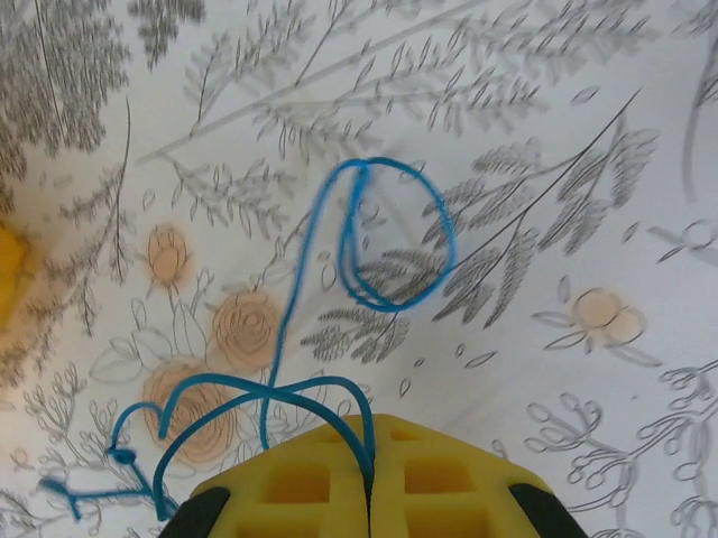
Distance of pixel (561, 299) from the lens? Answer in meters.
approx. 0.116 m

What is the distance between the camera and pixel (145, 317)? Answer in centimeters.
approx. 15.6 cm

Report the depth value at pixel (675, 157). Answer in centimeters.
approx. 10.5 cm

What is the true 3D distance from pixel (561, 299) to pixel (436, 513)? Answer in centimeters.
approx. 7.6 cm

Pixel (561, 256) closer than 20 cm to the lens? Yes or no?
yes

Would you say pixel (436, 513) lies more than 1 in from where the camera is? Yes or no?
yes

